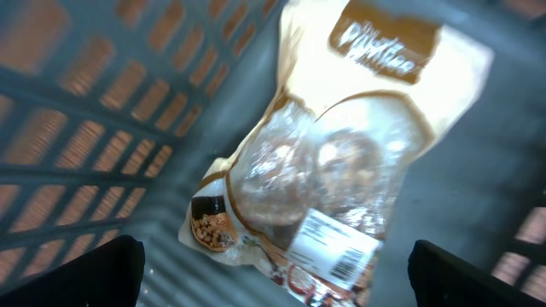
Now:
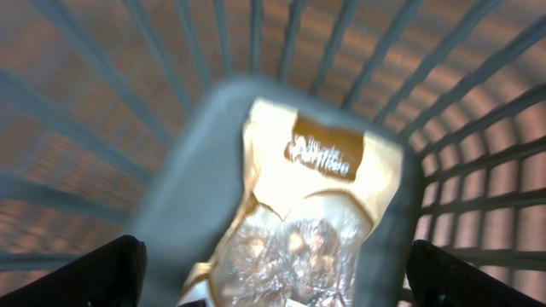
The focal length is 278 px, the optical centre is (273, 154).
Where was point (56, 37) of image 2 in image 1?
out of view
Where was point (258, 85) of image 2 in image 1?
out of view
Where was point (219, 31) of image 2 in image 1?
out of view
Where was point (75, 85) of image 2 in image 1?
out of view
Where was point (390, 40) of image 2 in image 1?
out of view
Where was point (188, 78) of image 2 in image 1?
out of view
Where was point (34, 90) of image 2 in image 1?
out of view
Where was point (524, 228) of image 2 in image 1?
out of view
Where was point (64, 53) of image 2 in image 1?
out of view
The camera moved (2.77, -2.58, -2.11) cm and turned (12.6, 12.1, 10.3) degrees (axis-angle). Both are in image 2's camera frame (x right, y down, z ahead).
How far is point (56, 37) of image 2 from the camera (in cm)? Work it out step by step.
Match in image 1: out of view, so can't triangulate
Depth by eye ≈ 12.7 cm
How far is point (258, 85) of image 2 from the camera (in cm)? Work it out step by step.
Match in image 1: out of view, so can't triangulate
Depth by eye ≈ 28.2 cm
